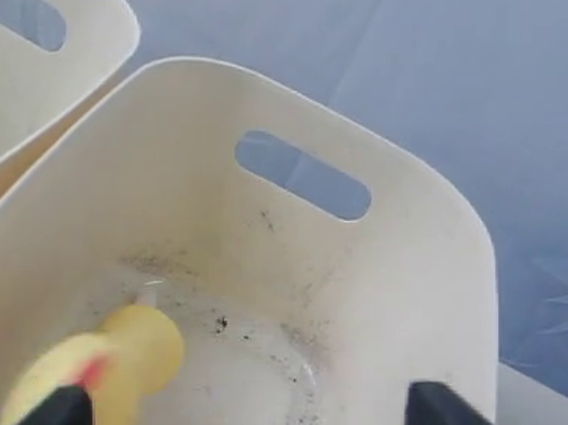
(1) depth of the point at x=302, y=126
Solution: about 0.372 meters
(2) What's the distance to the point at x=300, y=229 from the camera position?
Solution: about 0.398 meters
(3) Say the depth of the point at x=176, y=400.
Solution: about 0.384 meters
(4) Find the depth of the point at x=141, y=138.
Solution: about 0.344 meters
